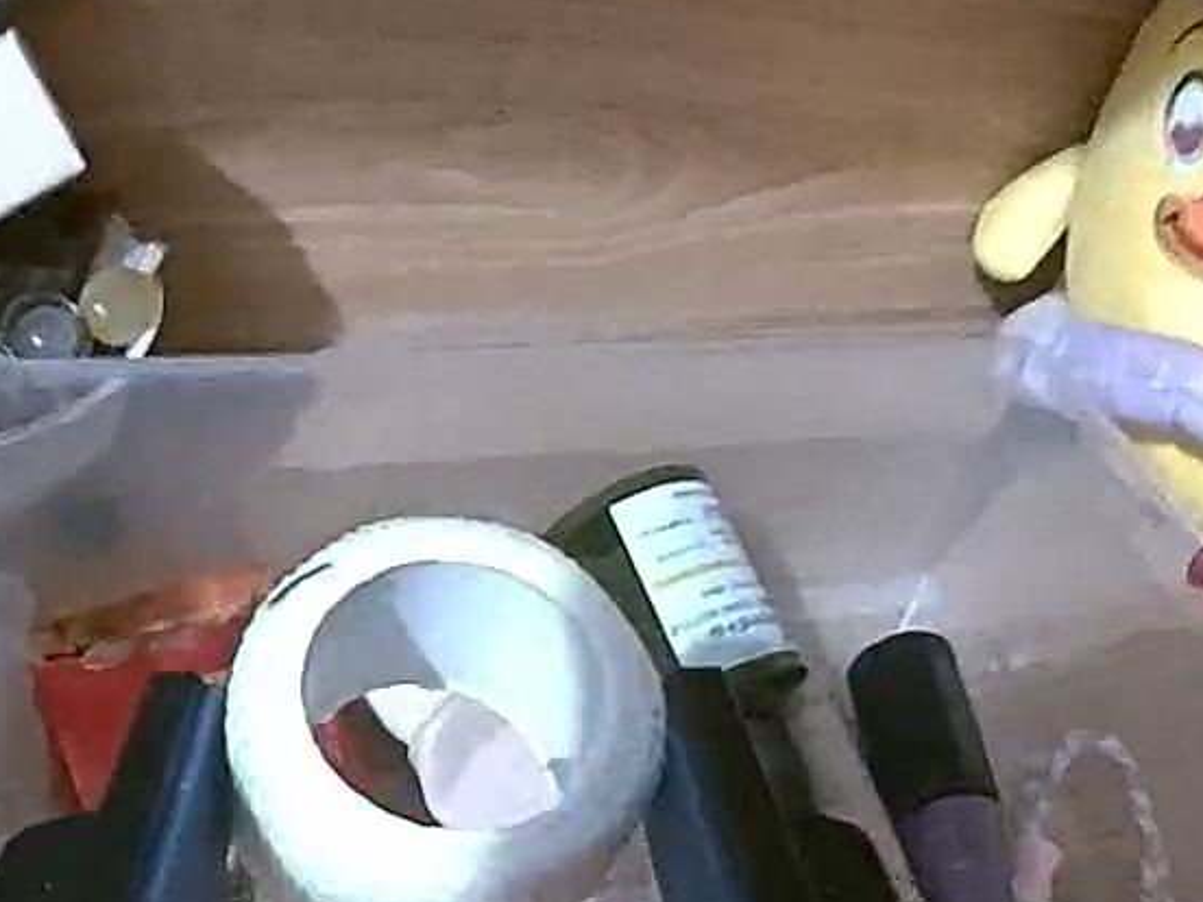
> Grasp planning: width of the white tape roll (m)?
0.038
